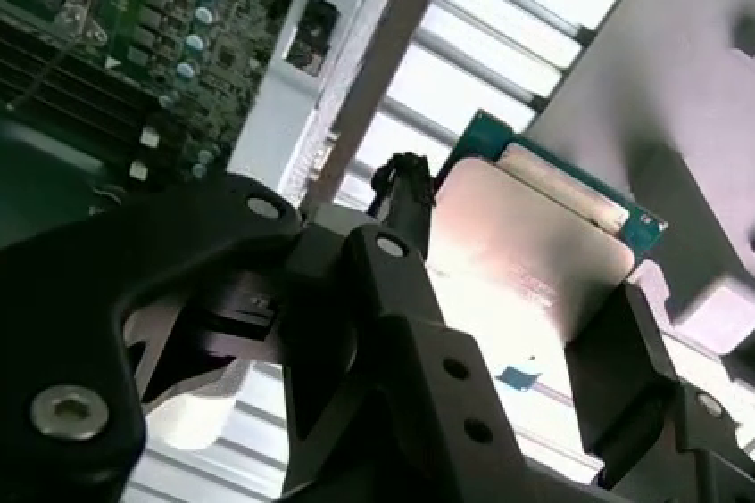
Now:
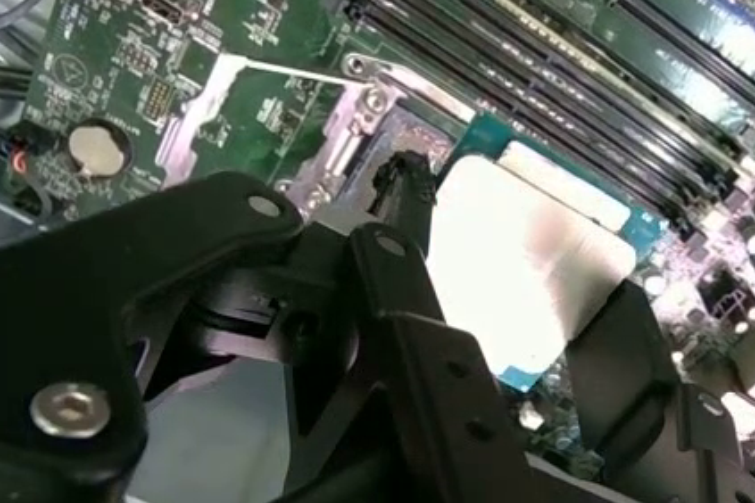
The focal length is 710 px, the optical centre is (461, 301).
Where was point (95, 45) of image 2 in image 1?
out of view
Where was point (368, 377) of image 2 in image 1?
on the gripper
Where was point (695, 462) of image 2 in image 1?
on the gripper
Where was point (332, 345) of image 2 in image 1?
on the gripper
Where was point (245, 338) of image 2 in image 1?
on the gripper
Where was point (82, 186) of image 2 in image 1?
out of view
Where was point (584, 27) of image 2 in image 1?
out of view
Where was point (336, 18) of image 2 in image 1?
out of view
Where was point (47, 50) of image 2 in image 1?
out of view
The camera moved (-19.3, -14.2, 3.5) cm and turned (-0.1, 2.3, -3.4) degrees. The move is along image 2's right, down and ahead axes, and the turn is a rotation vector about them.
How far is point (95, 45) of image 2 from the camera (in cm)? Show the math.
Match in image 1: out of view, so can't triangulate
Depth by eye ~ 24.5 cm
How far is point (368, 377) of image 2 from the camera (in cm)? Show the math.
Match in image 1: it moves with the camera, so can't triangulate
Depth by eye ~ 9.2 cm
